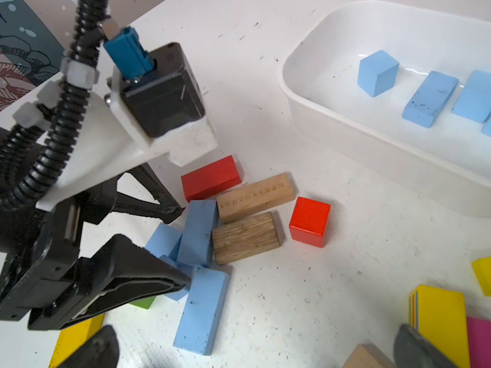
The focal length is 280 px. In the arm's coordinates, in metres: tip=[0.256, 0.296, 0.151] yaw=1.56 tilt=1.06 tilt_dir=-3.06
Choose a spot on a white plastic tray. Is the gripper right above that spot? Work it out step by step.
White plastic tray: at (462, 42)
Where the gripper would land: (288, 362)
Gap right in the picture ≈ 0.192 m
Gap up in the picture ≈ 0.251 m
Picture right, in the arm's axes = (cos(yaw), sin(yaw)) = (cos(1.56), sin(1.56)) = (0.011, 1.000)
Picture up, in the arm's axes = (-sin(yaw), cos(yaw)) = (-1.000, 0.011)
Move = gap right × picture right + gap up × picture up = 0.192 × (0.011, 1.000) + 0.251 × (-1.000, 0.011) = (-0.249, 0.195) m
New position = tip + move = (0.256, 0.296) + (-0.249, 0.195) = (0.007, 0.491) m
Distance to move = √((-0.249)² + 0.195²) = 0.316 m
Lined up (within 0.02 m)? 0.316 ≥ 0.02, so no
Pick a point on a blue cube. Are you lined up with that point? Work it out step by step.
Blue cube: at (484, 89)
Where the gripper would land: (288, 362)
Gap right in the picture ≈ 0.199 m
Gap up in the picture ≈ 0.201 m
Picture right, in the arm's axes = (cos(yaw), sin(yaw)) = (cos(1.56), sin(1.56)) = (0.011, 1.000)
Picture up, in the arm's axes = (-sin(yaw), cos(yaw)) = (-1.000, 0.011)
Move = gap right × picture right + gap up × picture up = 0.199 × (0.011, 1.000) + 0.201 × (-1.000, 0.011) = (-0.199, 0.201) m
New position = tip + move = (0.256, 0.296) + (-0.199, 0.201) = (0.057, 0.497) m
Distance to move = √((-0.199)² + 0.201²) = 0.283 m
Lined up (within 0.02 m)? 0.283 ≥ 0.02, so no
